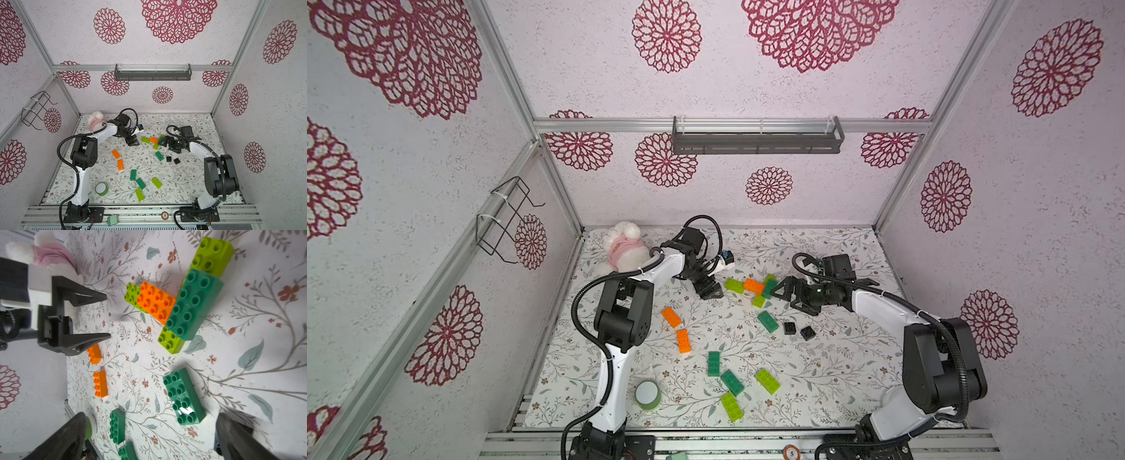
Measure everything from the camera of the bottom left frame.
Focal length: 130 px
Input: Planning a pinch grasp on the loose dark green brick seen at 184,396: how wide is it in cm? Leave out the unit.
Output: 3.5
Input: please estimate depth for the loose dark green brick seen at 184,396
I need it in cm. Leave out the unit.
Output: 17.2
